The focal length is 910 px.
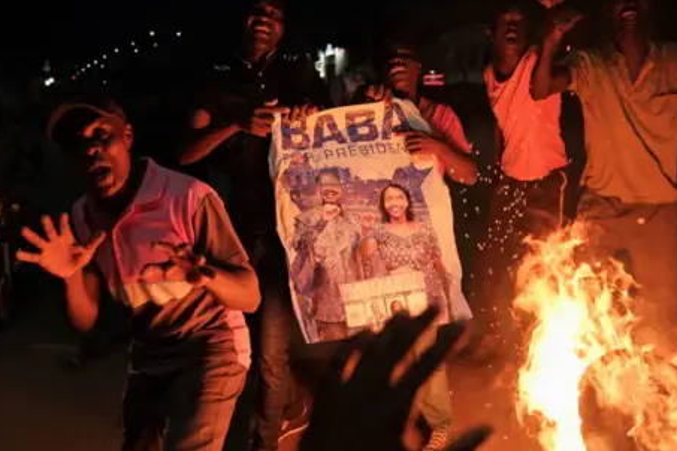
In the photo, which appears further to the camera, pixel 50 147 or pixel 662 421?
pixel 50 147

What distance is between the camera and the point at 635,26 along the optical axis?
511cm

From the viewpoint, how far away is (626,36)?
5.14m

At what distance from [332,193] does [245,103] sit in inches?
24.1

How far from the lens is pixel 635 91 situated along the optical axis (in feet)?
16.8

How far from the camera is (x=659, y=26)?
11474 mm

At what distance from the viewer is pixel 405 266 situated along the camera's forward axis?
4392 mm

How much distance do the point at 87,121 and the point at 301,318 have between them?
148cm

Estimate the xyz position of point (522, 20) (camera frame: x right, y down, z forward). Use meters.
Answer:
(1.07, -1.19, 5.37)

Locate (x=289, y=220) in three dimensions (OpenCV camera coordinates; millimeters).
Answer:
(-237, -25, 4354)

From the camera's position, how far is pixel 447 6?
95.9 ft

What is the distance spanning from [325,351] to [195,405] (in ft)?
9.25

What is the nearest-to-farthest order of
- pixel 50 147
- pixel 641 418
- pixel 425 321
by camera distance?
pixel 425 321 → pixel 641 418 → pixel 50 147

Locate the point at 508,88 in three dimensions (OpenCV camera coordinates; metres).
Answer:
(1.01, -0.81, 5.47)

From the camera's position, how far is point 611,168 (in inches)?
205

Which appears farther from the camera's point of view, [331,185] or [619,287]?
[619,287]

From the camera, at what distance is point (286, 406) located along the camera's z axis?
16.8 feet

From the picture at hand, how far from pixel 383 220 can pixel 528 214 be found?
1650 millimetres

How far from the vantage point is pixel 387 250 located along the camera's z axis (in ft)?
14.4

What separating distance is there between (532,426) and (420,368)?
122 inches

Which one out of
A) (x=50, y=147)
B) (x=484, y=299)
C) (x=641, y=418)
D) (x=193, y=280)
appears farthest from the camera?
(x=50, y=147)

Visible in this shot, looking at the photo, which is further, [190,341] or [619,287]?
[619,287]

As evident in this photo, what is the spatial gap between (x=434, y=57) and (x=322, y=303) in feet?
106
